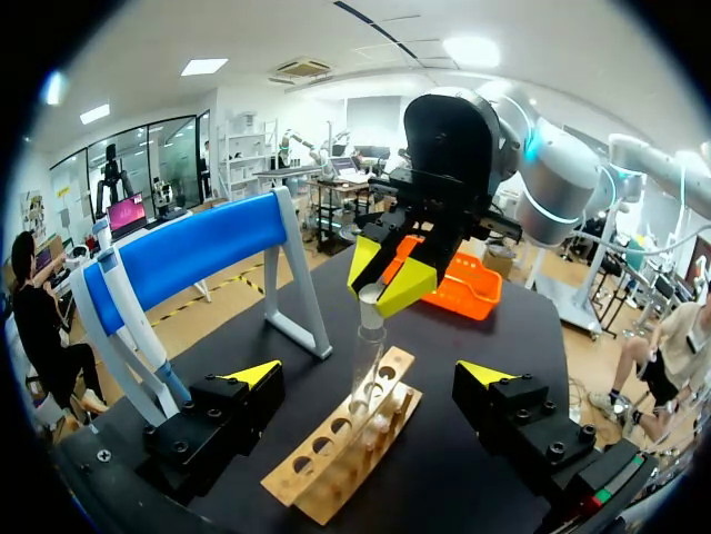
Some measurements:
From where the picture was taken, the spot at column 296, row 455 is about 0.173 m away.
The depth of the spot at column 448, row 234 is 0.155 m.
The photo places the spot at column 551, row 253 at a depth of 3.109 m.
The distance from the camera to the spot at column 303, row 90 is 3.836 m.
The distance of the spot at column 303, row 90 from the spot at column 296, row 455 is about 5.779 m.
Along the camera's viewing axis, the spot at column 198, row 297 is 1.640 m out.
